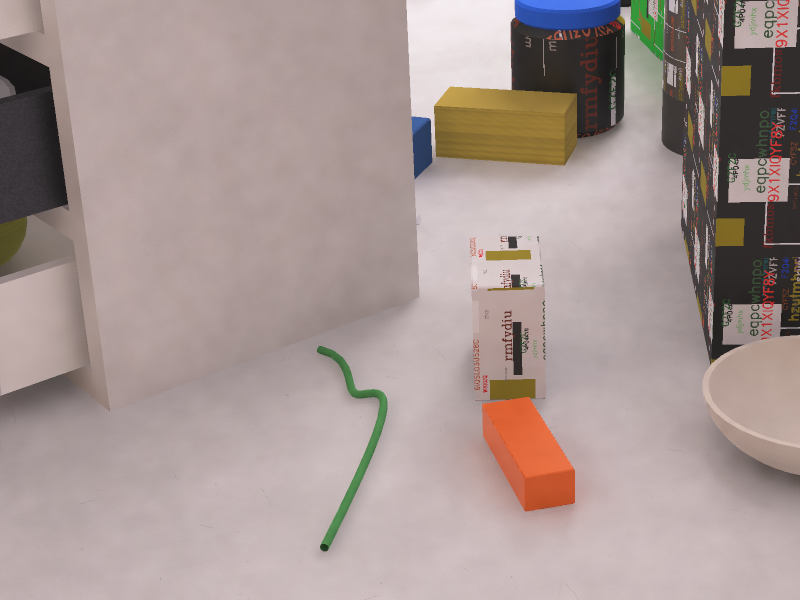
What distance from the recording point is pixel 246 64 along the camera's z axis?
35.69 inches

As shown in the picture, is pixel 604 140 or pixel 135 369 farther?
pixel 604 140

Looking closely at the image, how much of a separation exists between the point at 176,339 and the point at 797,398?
328mm

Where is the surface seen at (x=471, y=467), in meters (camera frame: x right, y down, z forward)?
(0.035, 0.083, 0.859)

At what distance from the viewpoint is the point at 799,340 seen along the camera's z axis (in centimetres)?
89.7

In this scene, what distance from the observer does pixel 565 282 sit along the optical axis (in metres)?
1.044

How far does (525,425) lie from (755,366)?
0.425ft

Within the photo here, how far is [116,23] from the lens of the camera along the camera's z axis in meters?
0.853

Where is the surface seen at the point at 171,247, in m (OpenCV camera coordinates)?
(-0.120, -0.028, 0.916)

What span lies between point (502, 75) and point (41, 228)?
1.459 feet

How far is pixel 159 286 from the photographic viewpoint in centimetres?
91.9

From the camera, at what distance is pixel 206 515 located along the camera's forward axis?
2.724 ft

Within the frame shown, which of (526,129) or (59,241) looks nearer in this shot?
(59,241)

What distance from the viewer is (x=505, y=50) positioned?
1.453 m

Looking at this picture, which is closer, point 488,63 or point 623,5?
point 488,63

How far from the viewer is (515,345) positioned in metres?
0.903

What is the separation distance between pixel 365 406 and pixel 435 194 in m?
0.291
